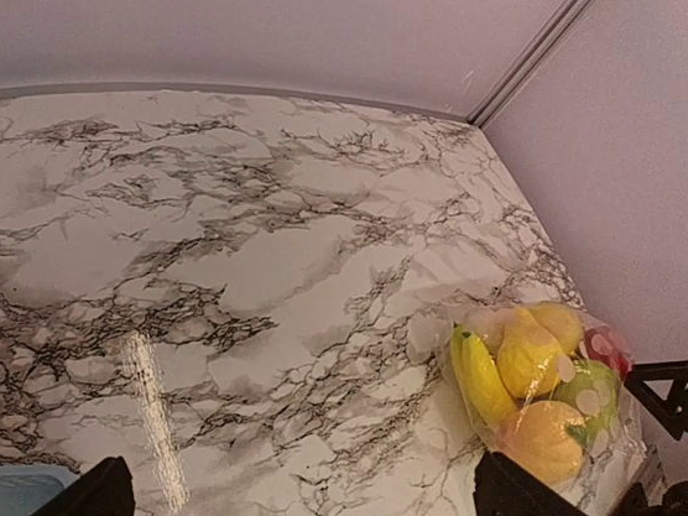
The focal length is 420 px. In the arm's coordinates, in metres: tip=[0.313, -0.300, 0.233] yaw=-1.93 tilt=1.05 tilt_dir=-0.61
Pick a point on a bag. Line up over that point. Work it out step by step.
Bag: pixel (537, 370)
Where the gripper would land: (184, 497)
Error right in the image ≈ 0.271 m
Error up in the image ≈ 0.091 m
Image right, in the arm's axes = (cos(yaw), sin(yaw)) = (cos(-1.93), sin(-1.93)) = (-0.352, -0.936)
Image up, in the arm's axes = (-sin(yaw), cos(yaw)) = (0.936, -0.352)
Move = error right × image right + error up × image up = 0.271 × (-0.352, -0.936) + 0.091 × (0.936, -0.352) = (-0.010, -0.286) m
Goal = tip + move = (0.313, -0.300) + (-0.010, -0.286) = (0.303, -0.586) m
Distance to move = √((-0.010)² + (-0.286)²) = 0.286 m
Lined up already (within 0.02 m)? 0.286 ≥ 0.02, so no
